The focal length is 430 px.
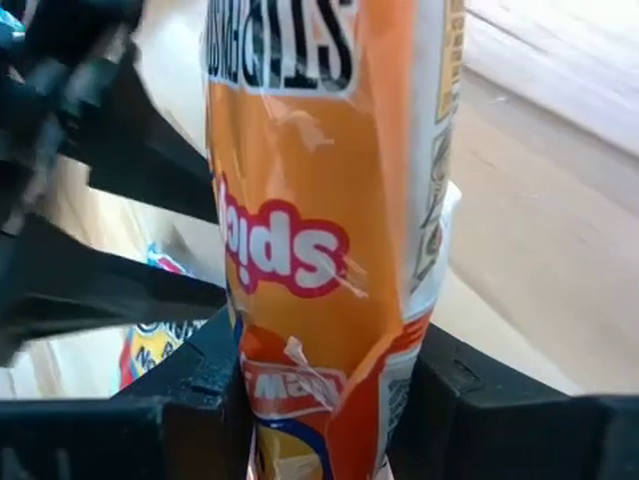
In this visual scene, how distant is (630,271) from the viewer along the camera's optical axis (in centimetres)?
12.2

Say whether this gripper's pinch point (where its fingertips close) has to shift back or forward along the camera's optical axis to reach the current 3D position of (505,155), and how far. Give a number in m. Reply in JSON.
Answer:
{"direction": "forward", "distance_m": 0.032}

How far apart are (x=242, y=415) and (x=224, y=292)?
78 mm

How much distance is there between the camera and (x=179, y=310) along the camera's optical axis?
0.437 feet

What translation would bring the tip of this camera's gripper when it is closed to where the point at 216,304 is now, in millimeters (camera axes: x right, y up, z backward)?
(-34, -3, -29)

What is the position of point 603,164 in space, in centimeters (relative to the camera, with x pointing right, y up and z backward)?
(7.8, 2.1, -12.7)

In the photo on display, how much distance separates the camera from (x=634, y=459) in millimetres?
39

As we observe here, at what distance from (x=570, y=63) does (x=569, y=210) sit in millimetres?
43

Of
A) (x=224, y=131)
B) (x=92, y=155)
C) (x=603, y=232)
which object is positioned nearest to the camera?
(x=224, y=131)

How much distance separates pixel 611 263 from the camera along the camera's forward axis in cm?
12.4

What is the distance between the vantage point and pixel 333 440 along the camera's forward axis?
0.07 meters

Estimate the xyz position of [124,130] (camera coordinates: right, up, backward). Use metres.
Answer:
(-0.066, 0.037, -0.140)

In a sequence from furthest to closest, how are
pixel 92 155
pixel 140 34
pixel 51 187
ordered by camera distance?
pixel 51 187 → pixel 140 34 → pixel 92 155

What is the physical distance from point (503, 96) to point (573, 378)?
8.6 cm

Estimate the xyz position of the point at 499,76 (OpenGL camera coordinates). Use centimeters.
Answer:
(5.7, 5.2, -14.4)

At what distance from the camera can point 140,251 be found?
25.9 centimetres

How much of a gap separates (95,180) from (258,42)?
0.458 feet

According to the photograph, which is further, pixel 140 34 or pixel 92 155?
pixel 140 34

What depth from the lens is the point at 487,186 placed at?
144 mm

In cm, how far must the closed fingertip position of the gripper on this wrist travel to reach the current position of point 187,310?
4.9

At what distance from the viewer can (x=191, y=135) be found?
237mm

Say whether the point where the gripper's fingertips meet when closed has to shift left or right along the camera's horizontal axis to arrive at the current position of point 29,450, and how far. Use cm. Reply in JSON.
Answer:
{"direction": "left", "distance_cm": 2.2}

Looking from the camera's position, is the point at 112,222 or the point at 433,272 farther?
the point at 112,222

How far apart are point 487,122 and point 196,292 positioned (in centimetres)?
10.9

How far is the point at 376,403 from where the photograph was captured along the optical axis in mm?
70

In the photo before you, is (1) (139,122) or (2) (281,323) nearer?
(2) (281,323)
